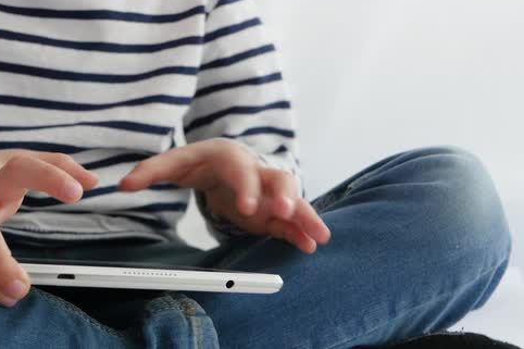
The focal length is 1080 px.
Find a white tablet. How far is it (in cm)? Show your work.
Pixel: (146, 277)
Edges: (24, 269), (283, 284)
Span in pixels = √((283 − 24)² + (284 − 269)²) = 259 px
Physical span ≈ 11.8 cm
Depth = focal length × physical span ÷ span in pixels = 1080 × 11.8 ÷ 259 = 49.2 cm
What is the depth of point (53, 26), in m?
0.634
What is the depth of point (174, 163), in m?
0.600
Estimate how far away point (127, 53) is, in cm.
65.2
